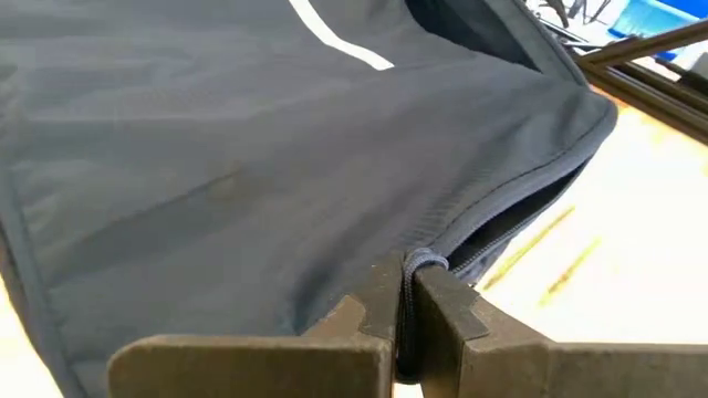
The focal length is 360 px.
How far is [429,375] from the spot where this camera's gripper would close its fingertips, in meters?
0.044

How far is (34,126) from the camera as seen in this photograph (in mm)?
202

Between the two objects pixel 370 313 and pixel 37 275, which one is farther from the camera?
pixel 37 275

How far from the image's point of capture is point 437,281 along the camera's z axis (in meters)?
0.078

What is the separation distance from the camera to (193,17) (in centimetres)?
27.7

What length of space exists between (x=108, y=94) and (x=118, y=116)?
23 mm

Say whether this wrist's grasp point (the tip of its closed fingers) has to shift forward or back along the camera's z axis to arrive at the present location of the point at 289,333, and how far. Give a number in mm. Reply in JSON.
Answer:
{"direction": "forward", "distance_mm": 56}

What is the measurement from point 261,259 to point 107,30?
21.2cm

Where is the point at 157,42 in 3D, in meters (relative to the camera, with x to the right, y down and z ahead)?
(-0.144, -0.116, 0.257)

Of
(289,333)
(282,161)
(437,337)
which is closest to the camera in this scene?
(437,337)

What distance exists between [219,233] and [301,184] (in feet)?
0.173

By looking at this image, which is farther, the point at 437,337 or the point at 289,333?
the point at 289,333

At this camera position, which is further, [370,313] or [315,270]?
[315,270]

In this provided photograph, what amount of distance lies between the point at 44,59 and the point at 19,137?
0.217 ft

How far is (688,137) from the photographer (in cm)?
41.1

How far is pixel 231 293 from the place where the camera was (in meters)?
0.176

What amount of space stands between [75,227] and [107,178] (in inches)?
1.22

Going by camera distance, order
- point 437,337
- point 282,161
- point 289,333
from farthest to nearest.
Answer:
1. point 282,161
2. point 289,333
3. point 437,337

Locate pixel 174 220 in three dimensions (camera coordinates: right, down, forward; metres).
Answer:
(-0.098, 0.010, 0.192)

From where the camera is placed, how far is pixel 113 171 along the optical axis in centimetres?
19.9

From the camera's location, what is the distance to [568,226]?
305mm

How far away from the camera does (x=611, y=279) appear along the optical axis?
0.278 metres

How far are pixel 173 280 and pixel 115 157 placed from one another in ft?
0.273

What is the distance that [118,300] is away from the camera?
0.554 ft

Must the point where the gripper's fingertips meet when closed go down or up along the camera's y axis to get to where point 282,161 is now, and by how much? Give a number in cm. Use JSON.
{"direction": "up", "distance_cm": 4.3}

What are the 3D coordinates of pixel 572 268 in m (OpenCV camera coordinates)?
(0.169, 0.051, 0.279)

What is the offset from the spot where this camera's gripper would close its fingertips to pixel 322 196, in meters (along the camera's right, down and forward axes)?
(-0.030, -0.023, 0.096)
